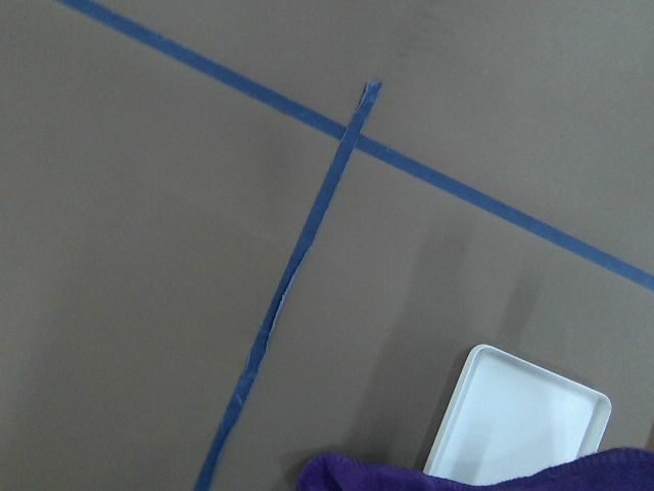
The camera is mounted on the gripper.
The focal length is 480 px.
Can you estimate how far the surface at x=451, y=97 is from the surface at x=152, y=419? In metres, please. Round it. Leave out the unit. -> 0.29
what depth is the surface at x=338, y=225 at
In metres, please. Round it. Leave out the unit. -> 0.31
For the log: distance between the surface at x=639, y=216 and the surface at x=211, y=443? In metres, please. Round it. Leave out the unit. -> 0.33
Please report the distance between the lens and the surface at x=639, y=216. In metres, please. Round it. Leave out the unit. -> 0.34
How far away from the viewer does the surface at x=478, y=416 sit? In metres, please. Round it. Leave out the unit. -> 0.32
